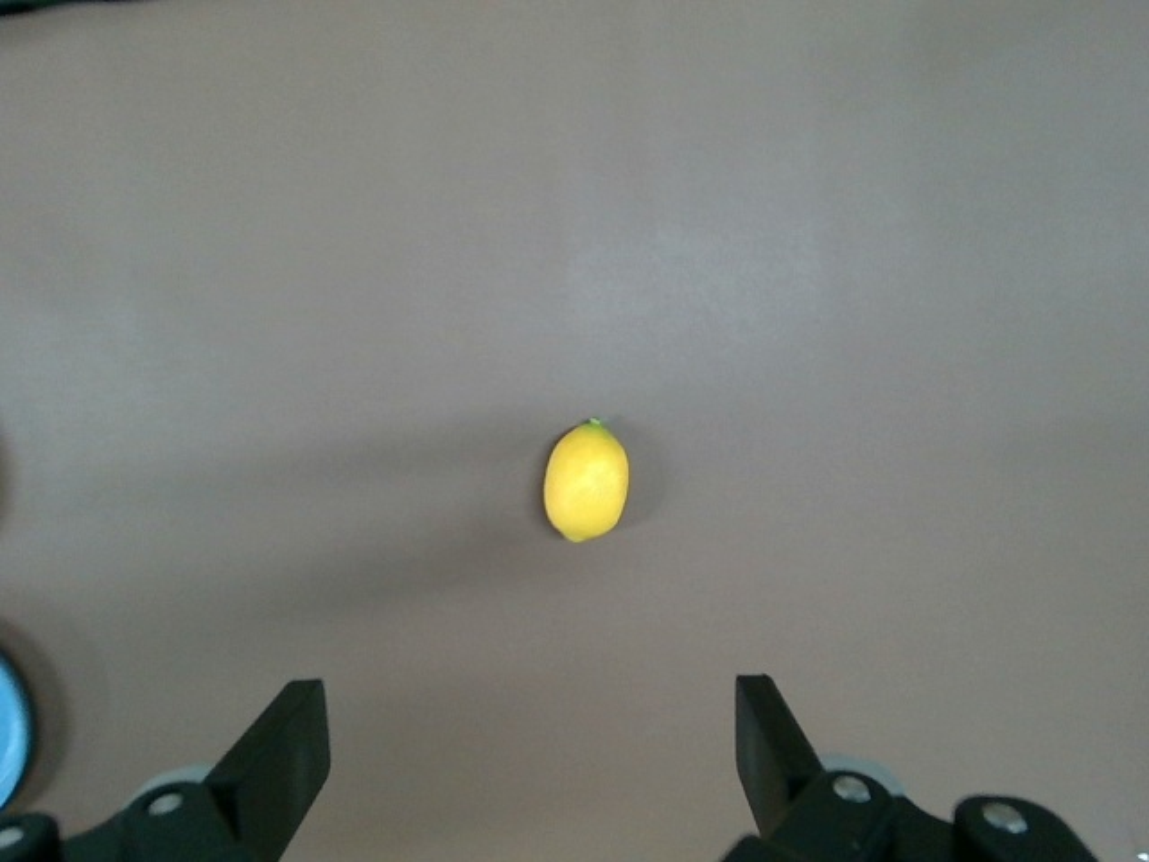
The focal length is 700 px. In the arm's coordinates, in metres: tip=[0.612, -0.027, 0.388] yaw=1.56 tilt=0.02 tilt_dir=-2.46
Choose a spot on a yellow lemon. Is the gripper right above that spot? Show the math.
Yellow lemon: at (587, 471)
Going straight down, the gripper lands at: (566, 470)
Error right in the picture ~ 0.015 m
Error up in the picture ~ 0.000 m
Picture right, in the arm's axes = (cos(yaw), sin(yaw)) = (cos(1.56), sin(1.56)) = (0.011, 1.000)
Picture up, in the arm's axes = (-sin(yaw), cos(yaw)) = (-1.000, 0.011)
Move = error right * picture right + error up * picture up = 0.015 * (0.011, 1.000) + 0.000 * (-1.000, 0.011) = (0.000, 0.015) m
Target = tip + move = (0.612, -0.027) + (0.000, 0.015) = (0.612, -0.012) m
Length of the move = sqrt(0.000**2 + 0.015**2) = 0.015 m
Lined up (within 0.02 m)? 0.015 < 0.02, so yes
